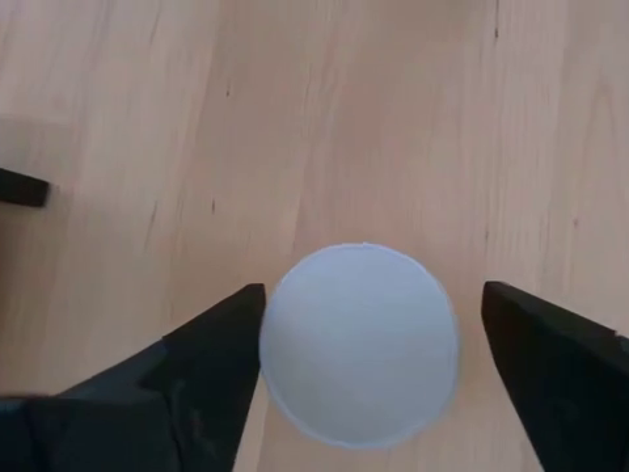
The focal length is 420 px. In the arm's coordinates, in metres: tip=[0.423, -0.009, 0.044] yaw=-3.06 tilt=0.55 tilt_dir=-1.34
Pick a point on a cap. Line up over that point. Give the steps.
Cap: at (358, 344)
Going straight down, the gripper lands at: (383, 308)
Gap right in the picture ~ -0.006 m
Gap up in the picture ~ -0.009 m
Picture right, in the arm's axes = (cos(yaw), sin(yaw)) = (cos(-3.06), sin(-3.06)) = (-0.997, -0.082)
Picture up, in the arm's axes = (-sin(yaw), cos(yaw)) = (0.082, -0.997)
Move = gap right * picture right + gap up * picture up = -0.006 * (-0.997, -0.082) + (-0.009) * (0.082, -0.997) = (0.005, 0.009) m
Goal = tip + move = (0.423, -0.009) + (0.005, 0.009) = (0.428, 0.000) m
Distance to move = sqrt(0.005**2 + 0.009**2) = 0.010 m
Lined up already (within 0.02 m)? 0.010 < 0.02, so yes
